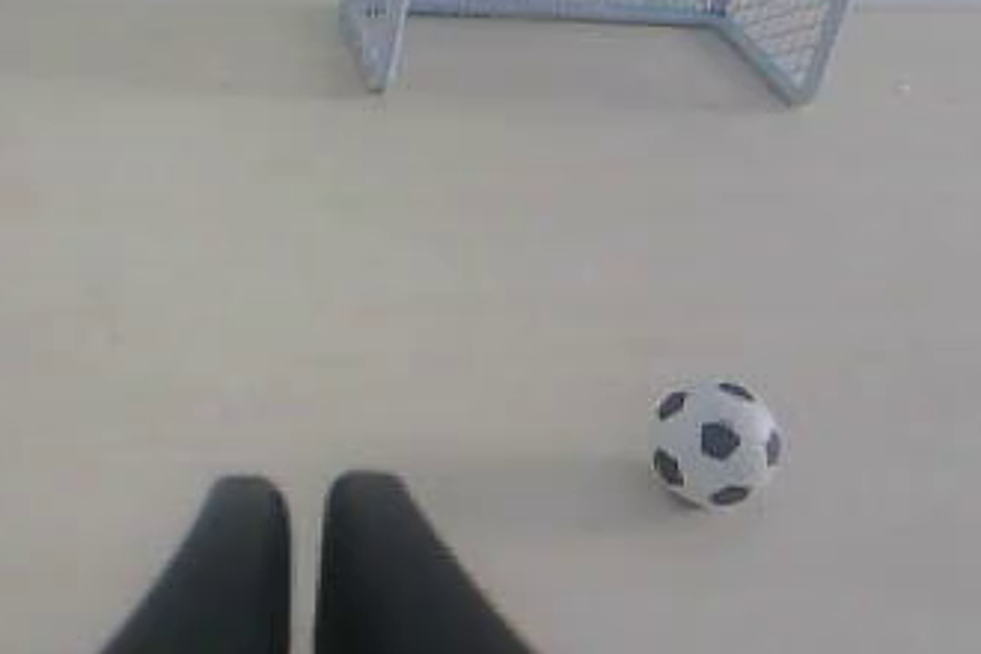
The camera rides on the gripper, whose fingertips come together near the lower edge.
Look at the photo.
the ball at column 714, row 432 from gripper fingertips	11.8 inches
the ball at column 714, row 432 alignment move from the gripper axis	right 4.3 inches, then down 4.4 inches
